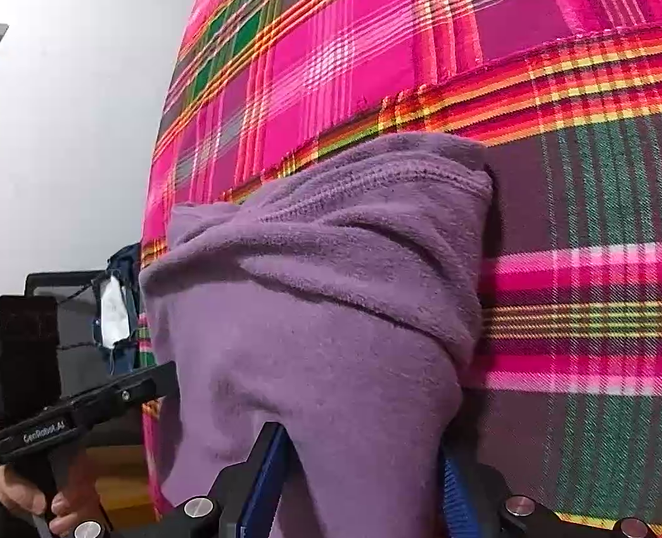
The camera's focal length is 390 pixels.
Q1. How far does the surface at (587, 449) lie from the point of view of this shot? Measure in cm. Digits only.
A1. 7.8

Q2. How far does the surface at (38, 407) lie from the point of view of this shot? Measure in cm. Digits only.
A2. 18.3

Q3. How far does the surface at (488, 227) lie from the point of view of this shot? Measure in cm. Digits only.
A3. 10.9

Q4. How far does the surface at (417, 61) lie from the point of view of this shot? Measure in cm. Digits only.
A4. 13.5

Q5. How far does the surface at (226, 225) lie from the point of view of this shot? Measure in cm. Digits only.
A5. 13.0

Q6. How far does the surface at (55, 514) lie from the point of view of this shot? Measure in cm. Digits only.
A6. 16.3

